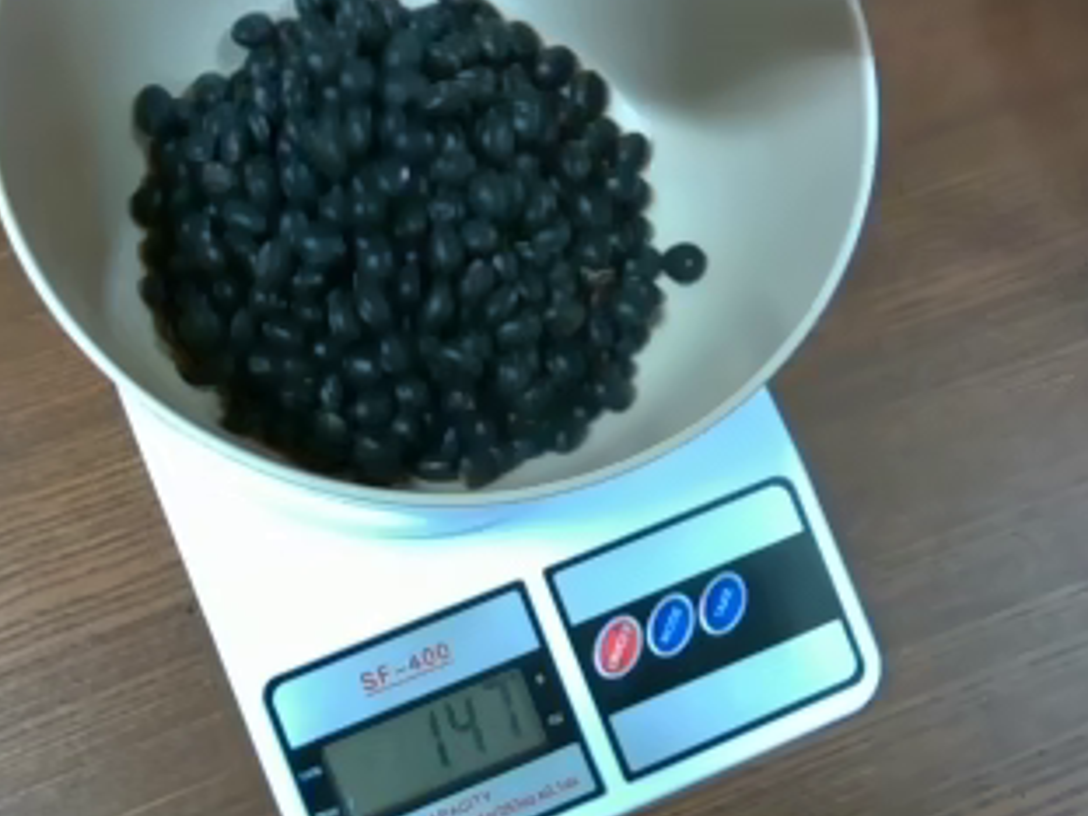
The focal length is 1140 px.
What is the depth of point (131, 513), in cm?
29.5
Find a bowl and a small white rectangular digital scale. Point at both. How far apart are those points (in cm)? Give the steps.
Bowl: pixel (718, 33), depth ≈ 25.2 cm
Small white rectangular digital scale: pixel (509, 677), depth ≈ 27.4 cm
Offset in the image plane ≈ 15.2 cm
Depth offset = 27.4 − 25.2 = 2.2 cm
Distance = √(offset in the image plane² + depth offset²) = √(15.2² + 2.2²) = 15.4 cm
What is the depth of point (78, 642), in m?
0.288
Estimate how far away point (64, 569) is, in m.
0.292
